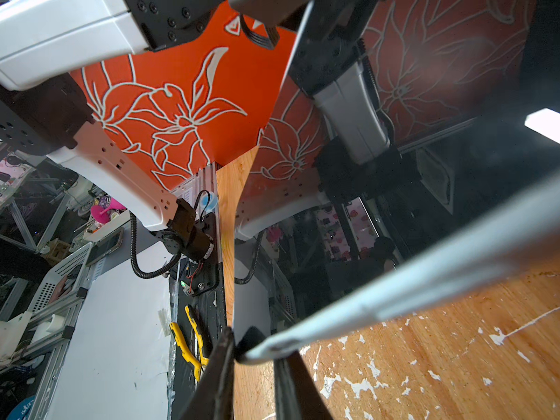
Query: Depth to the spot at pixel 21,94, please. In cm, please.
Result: approx. 21.9 cm
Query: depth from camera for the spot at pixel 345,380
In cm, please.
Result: approx. 31.9 cm
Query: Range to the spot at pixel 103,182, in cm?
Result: approx. 32.6 cm
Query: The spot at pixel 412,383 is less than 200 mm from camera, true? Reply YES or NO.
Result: NO
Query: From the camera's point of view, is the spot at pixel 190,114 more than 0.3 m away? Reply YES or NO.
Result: YES
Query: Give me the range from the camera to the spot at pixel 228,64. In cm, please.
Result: approx. 58.0 cm
